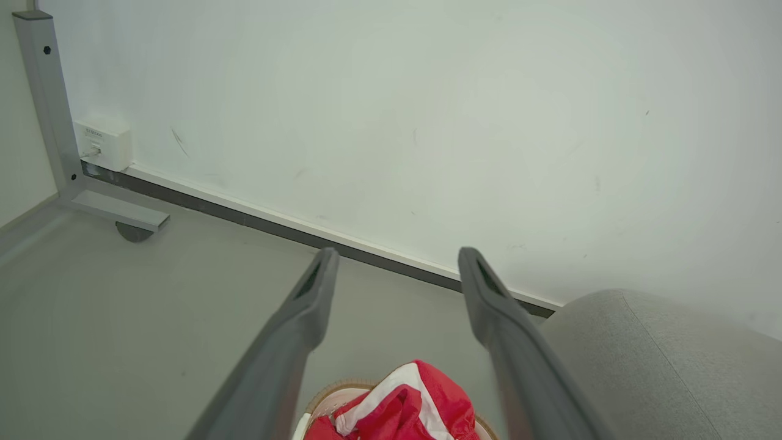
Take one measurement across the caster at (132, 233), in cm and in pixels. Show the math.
Real size ~ 6.0 cm
Opposite edges: (117, 229), (146, 238)
Size in pixels = sqrt((146 - 117)**2 + (238 - 229)**2) = 30 px
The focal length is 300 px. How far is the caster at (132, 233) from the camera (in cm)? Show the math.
Depth = focal length * real size / size in pixels = 300 * 6.0 / 30 = 60.0 cm
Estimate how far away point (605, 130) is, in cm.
60.6
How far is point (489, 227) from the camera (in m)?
0.759
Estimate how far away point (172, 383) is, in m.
0.462
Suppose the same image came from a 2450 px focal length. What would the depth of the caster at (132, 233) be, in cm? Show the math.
Depth = focal length * real size / size in pixels = 2450 * 6.0 / 30 = 490.0 cm
